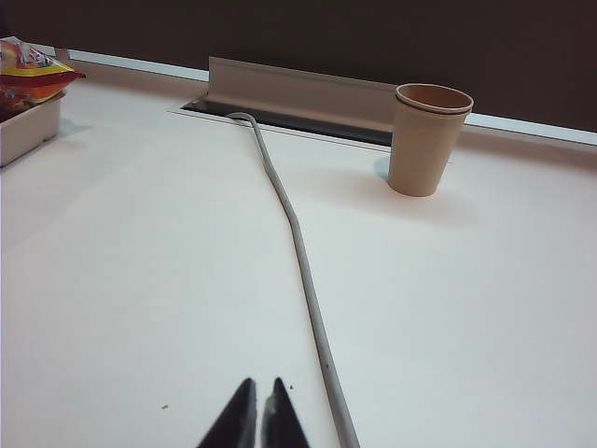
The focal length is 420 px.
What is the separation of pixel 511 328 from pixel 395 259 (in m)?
0.100

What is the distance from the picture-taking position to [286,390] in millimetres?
247

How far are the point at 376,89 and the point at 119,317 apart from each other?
1.563 feet

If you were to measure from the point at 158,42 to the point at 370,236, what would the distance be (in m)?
0.539

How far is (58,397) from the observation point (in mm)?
232

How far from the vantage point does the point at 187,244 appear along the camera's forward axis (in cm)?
35.4

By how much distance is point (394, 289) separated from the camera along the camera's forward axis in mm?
326

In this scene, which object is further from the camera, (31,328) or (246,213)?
(246,213)

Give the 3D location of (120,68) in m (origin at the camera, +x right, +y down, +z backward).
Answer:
(-0.327, -0.275, -0.761)

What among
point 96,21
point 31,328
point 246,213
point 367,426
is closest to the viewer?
point 367,426

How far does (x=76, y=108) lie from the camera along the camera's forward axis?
58.4 cm

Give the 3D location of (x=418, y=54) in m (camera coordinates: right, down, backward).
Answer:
(0.163, -0.239, -0.606)

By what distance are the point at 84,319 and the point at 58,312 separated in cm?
2.0

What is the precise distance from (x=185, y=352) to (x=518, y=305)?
244 millimetres

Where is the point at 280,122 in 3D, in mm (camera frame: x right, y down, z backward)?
(-34, -143, -608)

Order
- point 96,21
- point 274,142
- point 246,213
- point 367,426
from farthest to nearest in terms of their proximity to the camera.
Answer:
1. point 96,21
2. point 274,142
3. point 246,213
4. point 367,426

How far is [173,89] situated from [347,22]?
0.295 m

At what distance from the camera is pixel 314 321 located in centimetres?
29.0

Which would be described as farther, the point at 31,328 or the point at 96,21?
the point at 96,21

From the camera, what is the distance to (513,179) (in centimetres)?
50.8

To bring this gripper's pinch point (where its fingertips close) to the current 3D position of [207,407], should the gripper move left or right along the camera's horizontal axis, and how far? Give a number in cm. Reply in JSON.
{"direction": "left", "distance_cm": 4.4}

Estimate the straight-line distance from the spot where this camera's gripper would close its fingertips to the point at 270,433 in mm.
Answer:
150

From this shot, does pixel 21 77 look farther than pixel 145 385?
Yes

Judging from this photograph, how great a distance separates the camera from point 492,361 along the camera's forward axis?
27.7 cm

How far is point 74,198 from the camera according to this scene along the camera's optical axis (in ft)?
1.306

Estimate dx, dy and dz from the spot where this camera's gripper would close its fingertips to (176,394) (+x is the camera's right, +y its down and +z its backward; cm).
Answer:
(-6.2, 5.9, -14.3)

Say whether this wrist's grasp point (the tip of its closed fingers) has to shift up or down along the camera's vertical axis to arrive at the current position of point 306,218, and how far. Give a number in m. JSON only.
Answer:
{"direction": "up", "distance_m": 0.041}
